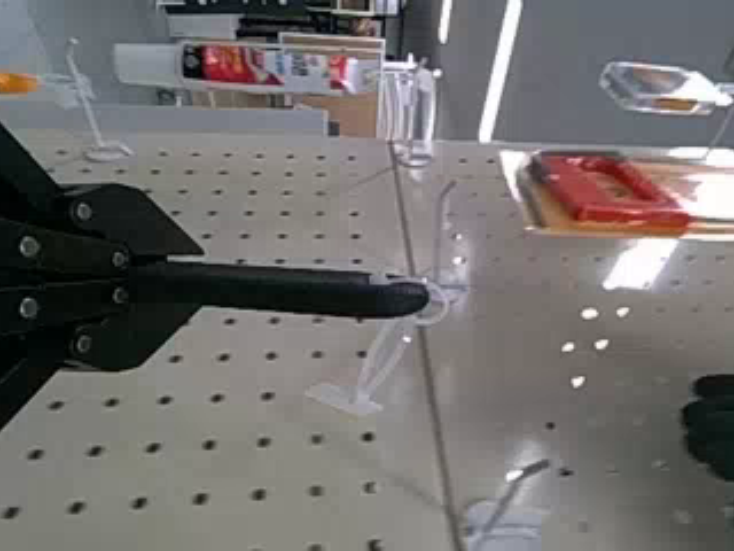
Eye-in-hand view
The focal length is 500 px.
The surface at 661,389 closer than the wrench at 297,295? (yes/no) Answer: No
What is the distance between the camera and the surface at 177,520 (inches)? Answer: It's about 9.8 inches away.
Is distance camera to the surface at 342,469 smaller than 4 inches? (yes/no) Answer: No
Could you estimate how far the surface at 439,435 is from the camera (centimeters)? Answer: Its depth is about 28.6 centimeters.
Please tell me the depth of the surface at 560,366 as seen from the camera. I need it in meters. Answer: Roughly 0.322 meters from the viewpoint.
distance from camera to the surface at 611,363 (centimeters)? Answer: Close to 32.5 centimeters.
